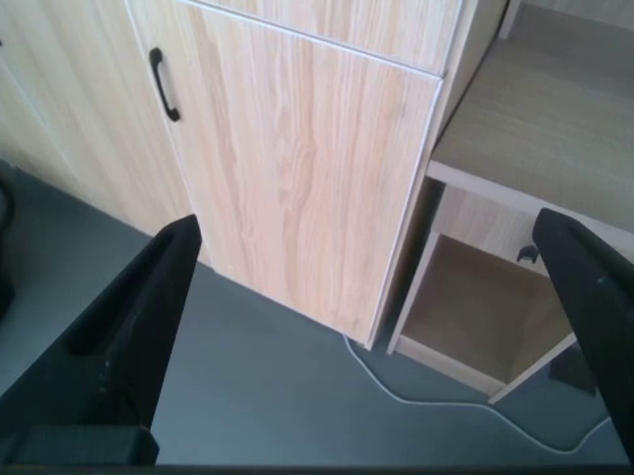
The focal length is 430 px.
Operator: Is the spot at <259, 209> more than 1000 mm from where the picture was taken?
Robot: no
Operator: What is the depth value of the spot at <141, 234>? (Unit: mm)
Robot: Maybe 1377 mm.
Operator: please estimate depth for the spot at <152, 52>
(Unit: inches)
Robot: About 24.4 in.
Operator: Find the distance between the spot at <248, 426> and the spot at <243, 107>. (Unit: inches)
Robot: roughly 29.6 in
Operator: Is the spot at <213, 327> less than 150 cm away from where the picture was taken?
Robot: yes
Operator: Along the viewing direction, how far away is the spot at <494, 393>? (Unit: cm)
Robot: I'd say 102.0 cm.
